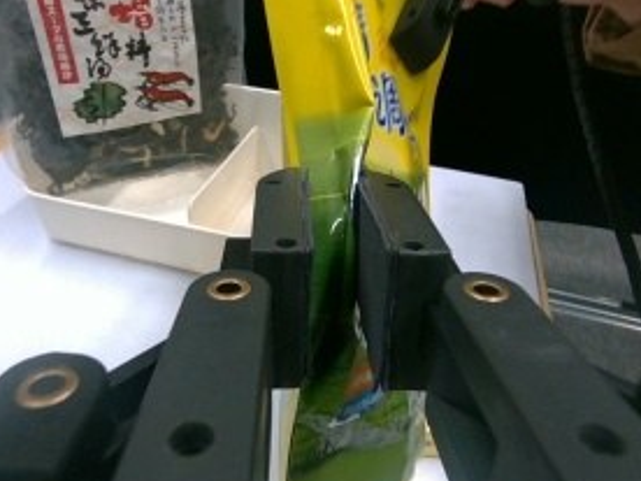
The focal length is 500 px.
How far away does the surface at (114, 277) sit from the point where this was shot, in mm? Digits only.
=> 352
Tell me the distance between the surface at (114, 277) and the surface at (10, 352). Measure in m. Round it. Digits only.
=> 0.08
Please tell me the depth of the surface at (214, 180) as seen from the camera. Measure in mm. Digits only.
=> 355
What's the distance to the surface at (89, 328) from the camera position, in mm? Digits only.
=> 314
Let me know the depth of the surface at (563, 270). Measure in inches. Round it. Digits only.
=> 58
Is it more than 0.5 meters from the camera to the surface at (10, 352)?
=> no
